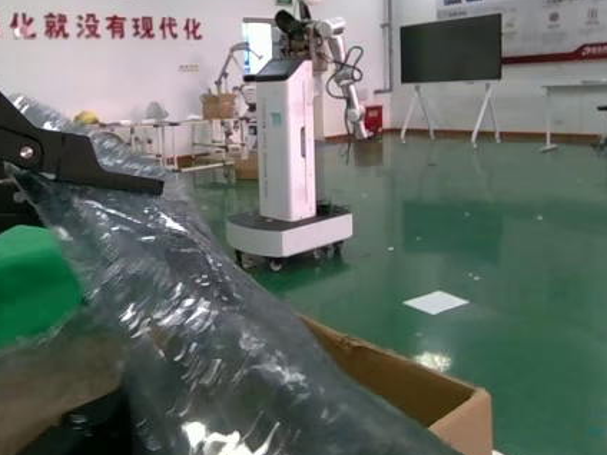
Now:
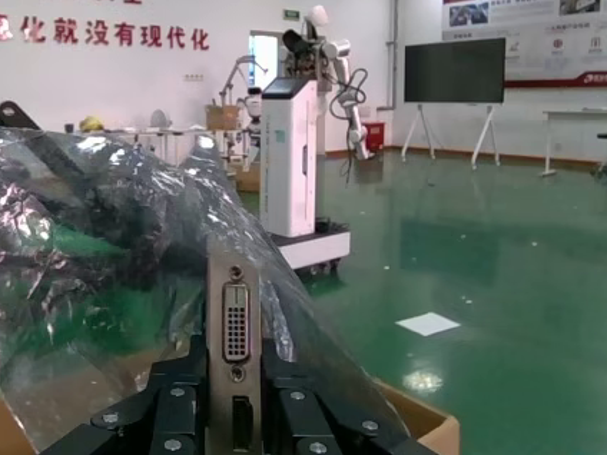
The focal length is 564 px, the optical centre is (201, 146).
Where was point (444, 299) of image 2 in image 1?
[451, 277]
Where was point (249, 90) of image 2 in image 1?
[245, 78]
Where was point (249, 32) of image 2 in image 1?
[242, 19]
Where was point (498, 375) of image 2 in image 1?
[509, 351]
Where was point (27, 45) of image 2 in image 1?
[18, 41]
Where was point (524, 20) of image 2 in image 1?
out of view
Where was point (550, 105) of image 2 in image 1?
[548, 79]
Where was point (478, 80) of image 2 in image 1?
[475, 58]
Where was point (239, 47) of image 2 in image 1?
[233, 35]
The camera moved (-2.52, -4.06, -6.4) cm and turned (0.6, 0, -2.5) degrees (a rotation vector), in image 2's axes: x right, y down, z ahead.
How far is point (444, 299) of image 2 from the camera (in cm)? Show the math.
In image 1: (451, 277)
Lens distortion: small
With the camera's turn undone = (451, 277) rotated by (-0.6, 0, 2.5) degrees = (446, 294)
Parallax in y = 294 − 299 = -5 px, too small to triangulate
Depth ≈ 296.1 cm
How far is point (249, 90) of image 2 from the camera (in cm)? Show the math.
In image 1: (245, 78)
Lens distortion: small
With the camera's turn undone = (245, 78) rotated by (-0.6, 0, 2.5) degrees = (248, 86)
Parallax in y = 86 − 90 = -4 px, too small to triangulate
Depth ≈ 635.2 cm
